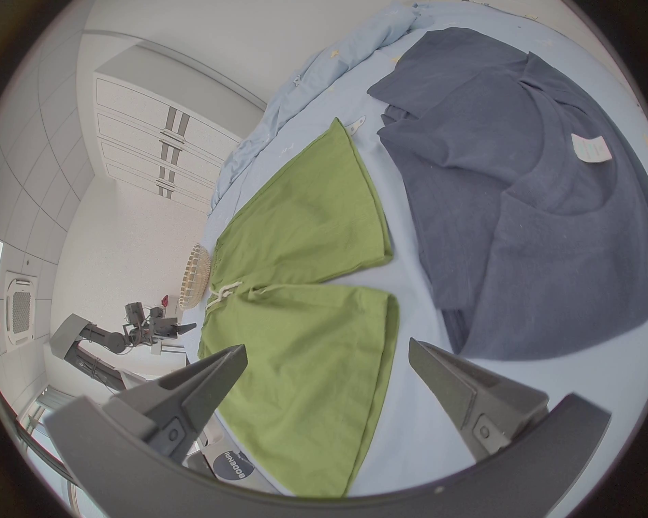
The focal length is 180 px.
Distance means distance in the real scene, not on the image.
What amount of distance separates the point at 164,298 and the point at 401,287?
11.925ft

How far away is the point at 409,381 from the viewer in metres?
0.10

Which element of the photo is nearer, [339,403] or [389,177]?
[339,403]

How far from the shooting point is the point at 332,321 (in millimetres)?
145

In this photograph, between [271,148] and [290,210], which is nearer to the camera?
[290,210]

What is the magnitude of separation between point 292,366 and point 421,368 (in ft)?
0.47

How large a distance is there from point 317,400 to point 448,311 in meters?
0.14

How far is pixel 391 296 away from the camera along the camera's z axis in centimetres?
13.0

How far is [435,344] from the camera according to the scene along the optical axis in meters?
0.10

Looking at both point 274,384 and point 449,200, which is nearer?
point 449,200

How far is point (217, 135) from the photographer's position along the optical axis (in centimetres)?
107.1

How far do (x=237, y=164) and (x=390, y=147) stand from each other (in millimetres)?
866

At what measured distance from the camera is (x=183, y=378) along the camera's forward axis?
4.6 centimetres

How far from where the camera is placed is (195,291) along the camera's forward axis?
525 millimetres

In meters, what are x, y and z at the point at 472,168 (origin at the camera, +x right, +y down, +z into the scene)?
(0.110, -0.067, 0.098)

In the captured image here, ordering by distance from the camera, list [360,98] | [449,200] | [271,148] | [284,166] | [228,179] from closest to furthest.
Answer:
[449,200]
[360,98]
[284,166]
[271,148]
[228,179]

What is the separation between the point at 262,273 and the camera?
257 millimetres

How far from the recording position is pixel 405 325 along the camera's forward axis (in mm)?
119

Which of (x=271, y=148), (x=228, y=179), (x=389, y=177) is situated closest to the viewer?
(x=389, y=177)

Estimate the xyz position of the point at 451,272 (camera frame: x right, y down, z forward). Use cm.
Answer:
(8.2, 0.8, 9.9)

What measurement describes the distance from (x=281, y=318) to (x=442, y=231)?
0.545 ft

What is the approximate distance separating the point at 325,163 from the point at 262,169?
360 millimetres

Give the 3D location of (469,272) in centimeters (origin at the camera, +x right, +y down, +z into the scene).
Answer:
(8.9, 0.8, 8.9)
